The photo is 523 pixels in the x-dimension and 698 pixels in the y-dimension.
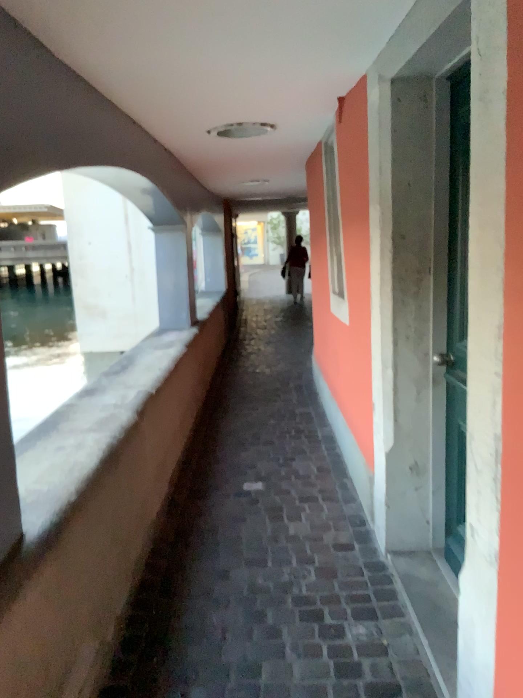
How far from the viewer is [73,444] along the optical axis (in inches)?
83.1

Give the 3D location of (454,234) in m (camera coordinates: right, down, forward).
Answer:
(0.74, -0.41, 2.22)

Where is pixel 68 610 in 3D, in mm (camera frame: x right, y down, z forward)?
(-530, 742, 1605)

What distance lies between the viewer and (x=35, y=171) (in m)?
1.66

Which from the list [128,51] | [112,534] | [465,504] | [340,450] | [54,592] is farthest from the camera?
[340,450]

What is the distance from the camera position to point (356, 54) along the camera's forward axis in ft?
6.87

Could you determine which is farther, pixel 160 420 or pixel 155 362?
pixel 155 362

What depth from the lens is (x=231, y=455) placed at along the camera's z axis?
3.62 meters

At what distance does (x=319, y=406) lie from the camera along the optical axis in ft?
14.7

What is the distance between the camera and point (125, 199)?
3844mm

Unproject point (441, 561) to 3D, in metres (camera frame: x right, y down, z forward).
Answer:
(0.73, 0.88, 2.34)

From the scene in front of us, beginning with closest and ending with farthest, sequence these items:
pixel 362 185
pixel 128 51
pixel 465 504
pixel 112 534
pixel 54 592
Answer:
pixel 465 504, pixel 54 592, pixel 128 51, pixel 112 534, pixel 362 185

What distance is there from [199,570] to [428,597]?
91cm

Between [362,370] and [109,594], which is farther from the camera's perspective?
[362,370]

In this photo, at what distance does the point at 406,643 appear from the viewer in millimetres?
1938

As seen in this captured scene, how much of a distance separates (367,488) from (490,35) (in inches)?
86.5

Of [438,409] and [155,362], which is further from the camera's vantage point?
[155,362]

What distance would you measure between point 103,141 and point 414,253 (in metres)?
1.34

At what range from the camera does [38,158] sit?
1.67m

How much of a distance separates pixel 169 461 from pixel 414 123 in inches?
78.3

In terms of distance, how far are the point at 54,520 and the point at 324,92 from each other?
2.11 metres

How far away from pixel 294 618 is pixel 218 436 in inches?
77.2

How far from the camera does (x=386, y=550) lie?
7.96 ft
